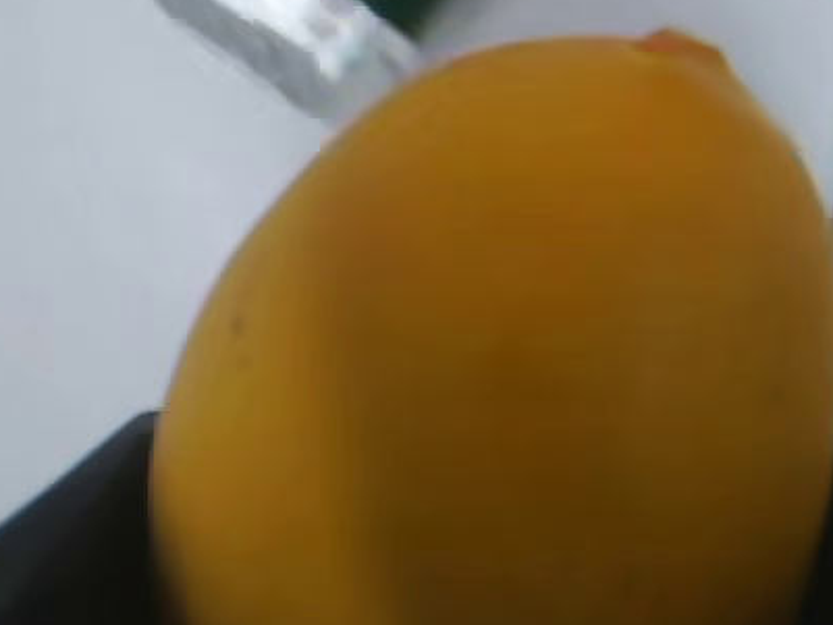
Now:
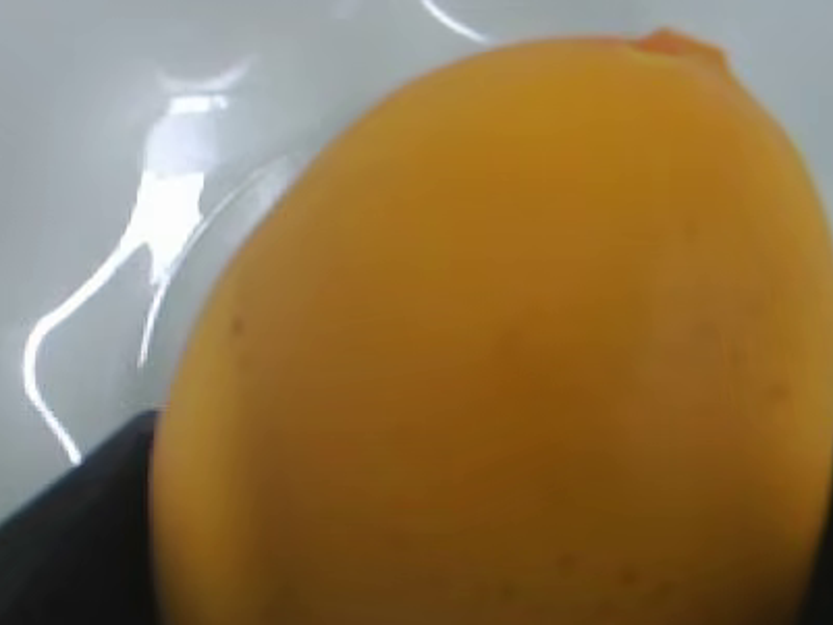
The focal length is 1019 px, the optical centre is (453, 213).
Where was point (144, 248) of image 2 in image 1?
out of view
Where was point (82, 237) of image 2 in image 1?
out of view
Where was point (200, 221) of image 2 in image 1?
out of view
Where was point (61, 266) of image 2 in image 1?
out of view
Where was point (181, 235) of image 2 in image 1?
out of view
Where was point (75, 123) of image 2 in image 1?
out of view
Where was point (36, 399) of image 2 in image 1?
out of view
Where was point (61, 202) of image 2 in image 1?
out of view
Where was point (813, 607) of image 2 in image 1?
on the gripper
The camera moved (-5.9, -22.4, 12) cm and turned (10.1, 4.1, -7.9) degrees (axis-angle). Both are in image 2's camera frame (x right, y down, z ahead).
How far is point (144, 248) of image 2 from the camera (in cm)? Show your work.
In image 1: out of view, so can't triangulate
Depth ≈ 16.3 cm
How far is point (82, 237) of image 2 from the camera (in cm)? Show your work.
In image 1: out of view, so can't triangulate
Depth ≈ 15.9 cm
